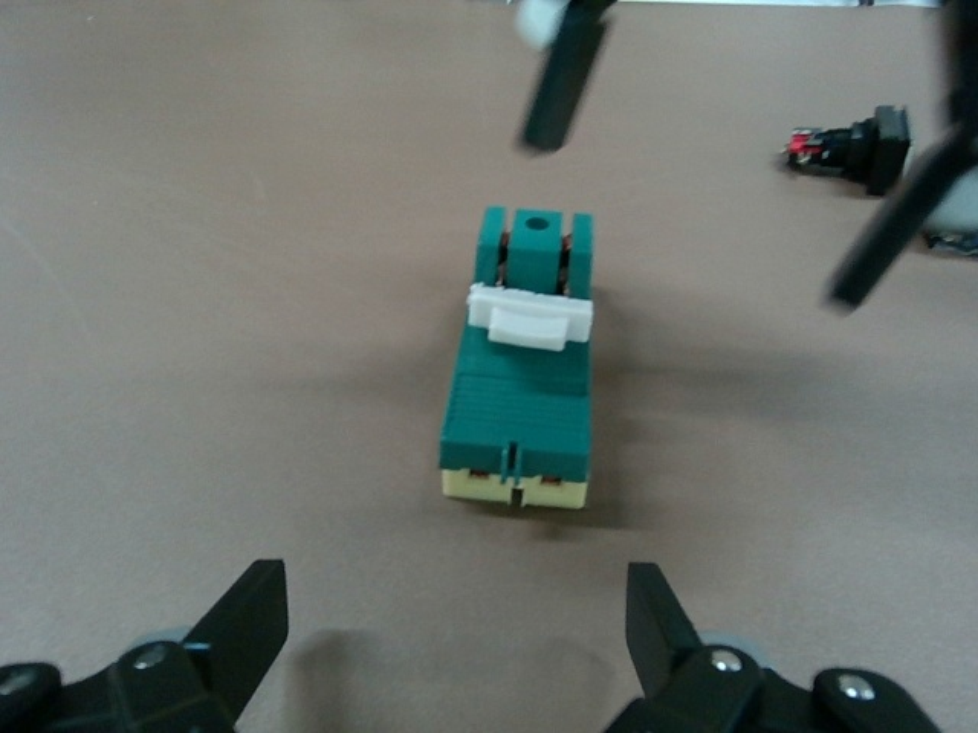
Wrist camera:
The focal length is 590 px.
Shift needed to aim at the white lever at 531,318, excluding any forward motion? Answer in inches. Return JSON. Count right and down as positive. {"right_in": 0.8, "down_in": -3.0}
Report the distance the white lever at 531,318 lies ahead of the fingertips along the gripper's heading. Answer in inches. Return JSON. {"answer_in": 0.8}
